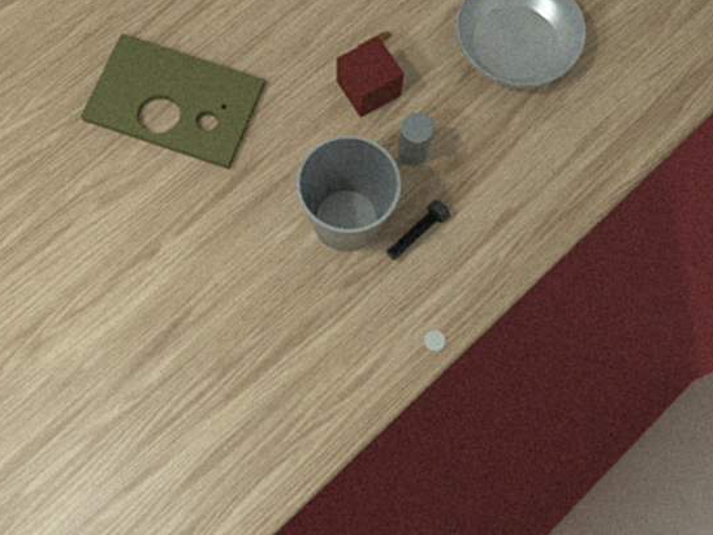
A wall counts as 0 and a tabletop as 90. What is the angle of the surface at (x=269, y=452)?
90 deg
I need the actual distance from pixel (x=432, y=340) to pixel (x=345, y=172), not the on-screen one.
6.6 in
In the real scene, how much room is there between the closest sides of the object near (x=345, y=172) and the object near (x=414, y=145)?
1.6 in
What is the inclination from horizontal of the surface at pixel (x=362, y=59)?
0 deg
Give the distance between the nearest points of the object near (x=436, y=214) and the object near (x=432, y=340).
2.8 in
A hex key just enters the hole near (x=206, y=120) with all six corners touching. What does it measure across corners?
0.8 in
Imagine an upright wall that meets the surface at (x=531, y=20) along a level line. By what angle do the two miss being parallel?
90 deg
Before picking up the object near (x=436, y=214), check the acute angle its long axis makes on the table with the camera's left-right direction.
44 deg
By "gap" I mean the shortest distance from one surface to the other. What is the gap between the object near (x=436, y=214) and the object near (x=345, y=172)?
0.6 in
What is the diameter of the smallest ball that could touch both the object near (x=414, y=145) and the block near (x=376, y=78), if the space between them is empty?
1.6 in
